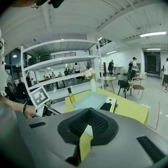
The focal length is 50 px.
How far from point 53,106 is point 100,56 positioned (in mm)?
2170

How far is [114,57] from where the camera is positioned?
400.6 cm

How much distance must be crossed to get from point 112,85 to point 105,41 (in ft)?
14.20

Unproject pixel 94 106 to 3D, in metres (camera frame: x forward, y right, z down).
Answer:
(0.317, 0.067, 0.152)

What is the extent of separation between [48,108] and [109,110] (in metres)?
0.34

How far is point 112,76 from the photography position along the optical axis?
1759 millimetres

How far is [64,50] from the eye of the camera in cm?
139.2

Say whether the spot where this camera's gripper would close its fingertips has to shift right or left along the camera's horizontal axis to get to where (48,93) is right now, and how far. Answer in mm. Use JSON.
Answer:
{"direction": "left", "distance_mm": 1104}

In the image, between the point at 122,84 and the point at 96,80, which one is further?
the point at 96,80

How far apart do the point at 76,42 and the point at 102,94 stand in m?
1.39

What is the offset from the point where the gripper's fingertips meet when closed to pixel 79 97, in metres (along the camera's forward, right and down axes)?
(0.566, -0.067, 0.134)

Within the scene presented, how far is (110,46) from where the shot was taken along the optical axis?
3.39 meters

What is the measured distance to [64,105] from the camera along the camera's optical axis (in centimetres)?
153.2

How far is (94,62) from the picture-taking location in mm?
1690

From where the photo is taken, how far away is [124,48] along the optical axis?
2852 mm

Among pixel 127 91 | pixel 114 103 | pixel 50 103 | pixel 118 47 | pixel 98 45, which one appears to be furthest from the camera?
pixel 118 47

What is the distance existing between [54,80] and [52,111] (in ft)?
3.32

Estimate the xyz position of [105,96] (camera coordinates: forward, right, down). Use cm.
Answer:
(31.8, 15.0, 9.1)

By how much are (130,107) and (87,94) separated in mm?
424

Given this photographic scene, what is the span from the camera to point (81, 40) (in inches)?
38.72

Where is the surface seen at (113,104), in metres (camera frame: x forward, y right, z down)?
(0.319, 0.222, 0.157)

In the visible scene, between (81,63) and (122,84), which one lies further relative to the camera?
(81,63)

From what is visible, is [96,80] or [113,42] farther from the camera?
[113,42]

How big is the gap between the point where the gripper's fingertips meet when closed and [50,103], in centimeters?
18.6

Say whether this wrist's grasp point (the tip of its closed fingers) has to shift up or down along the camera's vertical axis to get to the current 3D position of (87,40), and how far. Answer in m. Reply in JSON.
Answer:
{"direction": "up", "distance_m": 1.161}

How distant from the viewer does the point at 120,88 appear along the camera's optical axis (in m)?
1.37

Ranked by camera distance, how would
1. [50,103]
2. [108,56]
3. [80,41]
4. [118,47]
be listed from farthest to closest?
1. [108,56]
2. [118,47]
3. [80,41]
4. [50,103]
